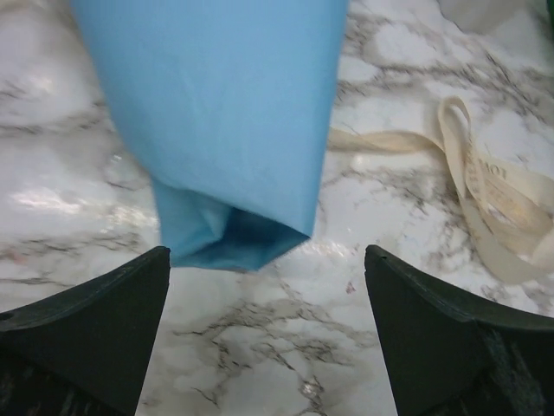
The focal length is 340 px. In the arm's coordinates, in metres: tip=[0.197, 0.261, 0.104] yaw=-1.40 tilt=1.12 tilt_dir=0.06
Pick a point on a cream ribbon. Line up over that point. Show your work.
Cream ribbon: at (506, 199)
Spot straight below the gripper: (242, 267)
Gap right in the image ≈ 0.240 m
Gap up in the image ≈ 0.063 m
Image right, in the arm's axes = (cos(yaw), sin(yaw)) = (cos(-1.40), sin(-1.40)) = (0.170, -0.985)
Image up, in the arm's axes = (-sin(yaw), cos(yaw)) = (0.985, 0.170)
Move = gap right × image right + gap up × image up = 0.240 × (0.170, -0.985) + 0.063 × (0.985, 0.170) = (0.103, -0.226) m
Goal = tip + move = (0.197, 0.261) + (0.103, -0.226) = (0.300, 0.035) m
Length of the move = √(0.103² + (-0.226)²) = 0.248 m
Lined up to begin with (within 0.02 m)? 0.248 ≥ 0.02, so no
